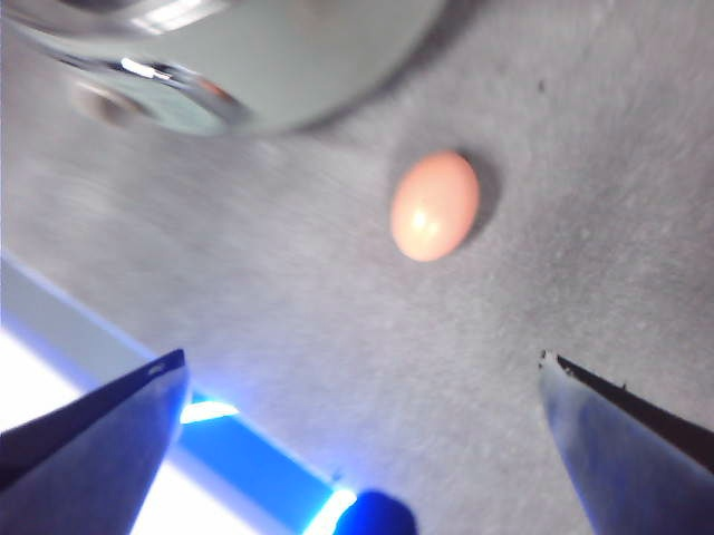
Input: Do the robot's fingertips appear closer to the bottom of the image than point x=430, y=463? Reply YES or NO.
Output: NO.
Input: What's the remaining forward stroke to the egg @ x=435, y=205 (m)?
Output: Looks like 0.134 m.
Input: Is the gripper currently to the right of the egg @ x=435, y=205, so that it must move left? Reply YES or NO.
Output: NO
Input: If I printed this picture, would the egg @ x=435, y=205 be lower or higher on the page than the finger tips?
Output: In the picture, the egg @ x=435, y=205 appears higher than the finger tips.
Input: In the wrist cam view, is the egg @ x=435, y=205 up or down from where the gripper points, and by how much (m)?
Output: Moving 0.009 m up aligns it.
